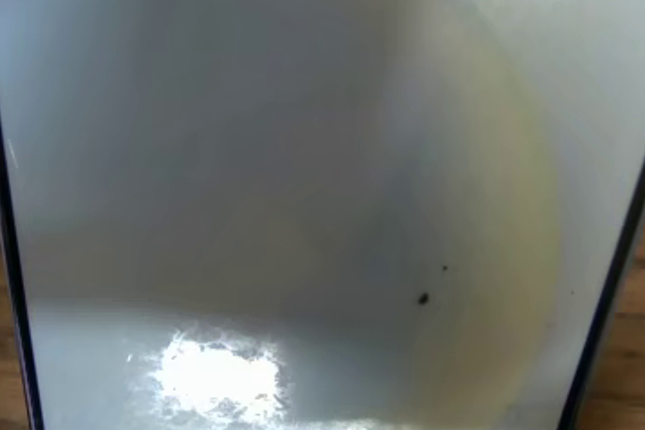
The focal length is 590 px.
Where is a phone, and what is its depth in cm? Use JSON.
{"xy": [329, 129], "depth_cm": 6.8}
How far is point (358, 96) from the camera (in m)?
0.067
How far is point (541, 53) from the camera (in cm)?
6.4
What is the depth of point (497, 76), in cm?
6.5
